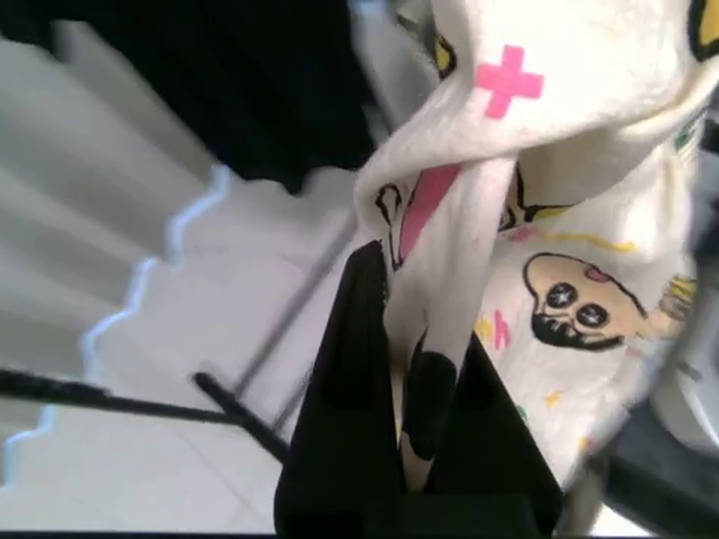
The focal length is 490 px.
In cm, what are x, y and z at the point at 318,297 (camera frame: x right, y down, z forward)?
(-10.7, 7.2, 126.0)

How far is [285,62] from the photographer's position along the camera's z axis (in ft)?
2.27

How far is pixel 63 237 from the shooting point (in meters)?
1.17

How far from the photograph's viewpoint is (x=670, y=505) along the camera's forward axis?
318mm

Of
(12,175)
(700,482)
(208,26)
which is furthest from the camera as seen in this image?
(12,175)

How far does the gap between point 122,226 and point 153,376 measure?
0.41 meters

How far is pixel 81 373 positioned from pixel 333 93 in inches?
42.63

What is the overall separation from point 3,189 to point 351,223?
78.9cm

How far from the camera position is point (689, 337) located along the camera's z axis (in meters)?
0.34

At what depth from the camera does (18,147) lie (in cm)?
98.4

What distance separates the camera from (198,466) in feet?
3.86

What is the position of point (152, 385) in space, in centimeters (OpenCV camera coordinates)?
(-55.6, 31.1, 128.8)

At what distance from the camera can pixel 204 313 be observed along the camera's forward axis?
1321mm

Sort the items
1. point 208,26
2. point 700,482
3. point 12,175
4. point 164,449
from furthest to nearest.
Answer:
point 164,449, point 12,175, point 208,26, point 700,482

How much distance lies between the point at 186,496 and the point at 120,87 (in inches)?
38.16

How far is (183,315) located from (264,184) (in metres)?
0.43

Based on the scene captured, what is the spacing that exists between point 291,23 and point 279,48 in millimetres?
49

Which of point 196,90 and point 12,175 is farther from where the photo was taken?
point 12,175

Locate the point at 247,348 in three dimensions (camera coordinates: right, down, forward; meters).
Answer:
(-0.290, 0.204, 1.258)

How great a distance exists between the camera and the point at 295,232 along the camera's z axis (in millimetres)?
1338

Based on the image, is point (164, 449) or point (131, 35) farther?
point (164, 449)

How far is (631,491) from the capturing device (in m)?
0.32

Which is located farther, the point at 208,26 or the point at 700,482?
the point at 208,26
